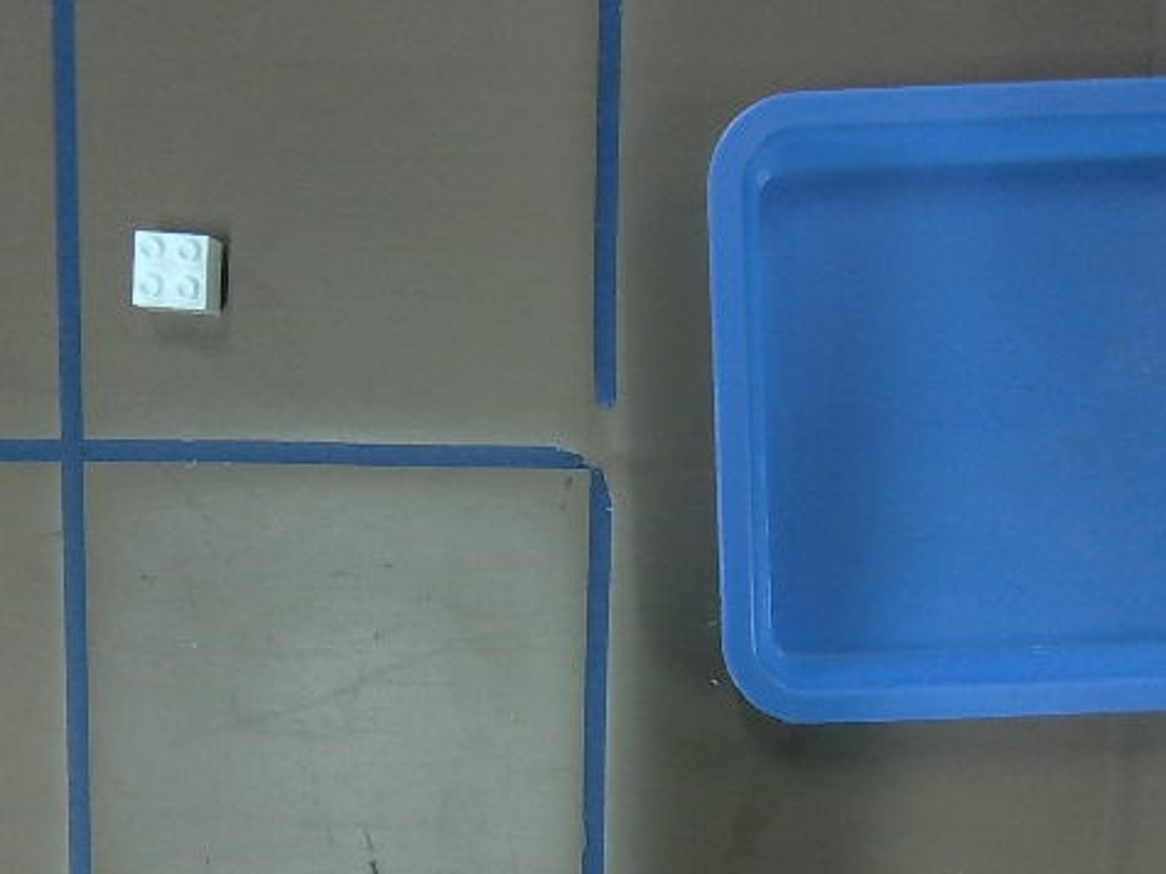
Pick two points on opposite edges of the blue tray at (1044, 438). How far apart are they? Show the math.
True span: about 26.3 cm
Edges: (1039, 85), (1059, 710)
Apparent span = sqrt((1059 - 1039)^2 + (710 - 85)^2) = 625 px
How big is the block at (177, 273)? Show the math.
True span: about 3.3 cm
Edges: (177, 234), (177, 310)
Apparent span = 310 - 234 = 76 px
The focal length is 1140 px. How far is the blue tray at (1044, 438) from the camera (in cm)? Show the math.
Depth = focal length * true span / apparent span = 1140 * 26.3 / 625 = 48.0 cm
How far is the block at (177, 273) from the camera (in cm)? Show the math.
Depth = focal length * true span / apparent span = 1140 * 3.3 / 76 = 49.5 cm
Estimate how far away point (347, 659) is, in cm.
52.5
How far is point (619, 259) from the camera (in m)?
0.507
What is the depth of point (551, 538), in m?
0.519
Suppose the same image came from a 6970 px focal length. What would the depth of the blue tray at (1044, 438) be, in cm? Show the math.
Depth = focal length * true span / apparent span = 6970 * 26.3 / 625 = 293.3 cm
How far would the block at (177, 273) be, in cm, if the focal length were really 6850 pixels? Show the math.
Depth = focal length * true span / apparent span = 6850 * 3.3 / 76 = 297.4 cm
